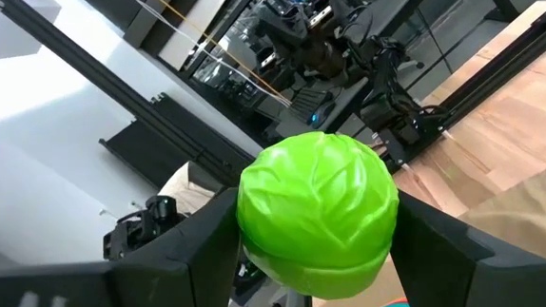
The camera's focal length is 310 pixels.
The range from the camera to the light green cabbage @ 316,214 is 3 in.
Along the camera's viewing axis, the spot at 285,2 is 54 in out.
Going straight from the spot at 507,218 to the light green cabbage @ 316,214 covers 18 in.
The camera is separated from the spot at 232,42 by 141 in.
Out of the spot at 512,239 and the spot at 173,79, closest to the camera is the spot at 512,239.
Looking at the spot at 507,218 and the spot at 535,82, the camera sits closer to the spot at 507,218.
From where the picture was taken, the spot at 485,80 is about 25 in away.
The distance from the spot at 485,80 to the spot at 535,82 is 4 in.
